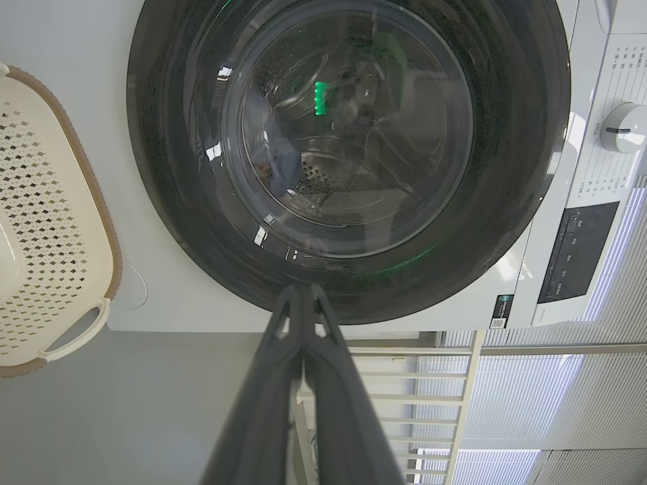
the point at [576, 141] depth estimate: 355 mm
lens-to-point at [219, 47] distance: 325 mm
depth gap the point at [230, 256] vs the point at [532, 157]: 74 mm
distance camera to the point at [65, 68]: 345 mm
measured distance the point at [230, 256] to the point at [65, 68]: 286 mm
sensor-to-point at [52, 374] distance: 463 mm
the point at [385, 194] to the point at [219, 47] straight line: 248 mm
measured depth of the point at [385, 194]: 416 mm
